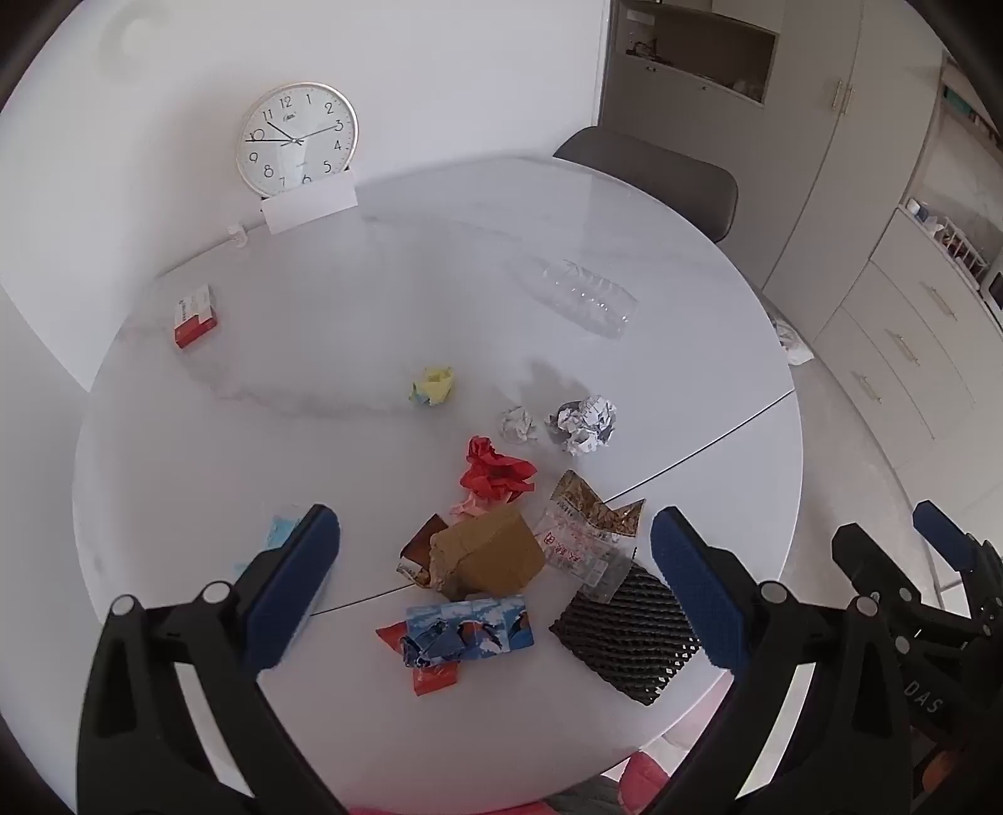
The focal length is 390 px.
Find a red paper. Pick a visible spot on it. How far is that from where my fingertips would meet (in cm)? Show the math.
Where the fingertips would meet: at (494, 508), depth: about 13.1 cm
Red paper: at (496, 476), depth: about 33.2 cm
Forward = object depth - fingertip depth = 33.2 - 13.1 = 20.1 cm
Right of the fingertips: about 0.1 cm
Down from the fingertips: about 2.5 cm
Distance = sqrt(forward^2 + right^2 + down^2) = sqrt(20.1^2 + 0.1^2 + 2.5^2) = 20.3 cm
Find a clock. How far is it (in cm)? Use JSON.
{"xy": [301, 131], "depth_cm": 51.9}
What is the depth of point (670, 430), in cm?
39.2
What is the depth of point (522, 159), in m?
0.77
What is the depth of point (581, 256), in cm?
55.4
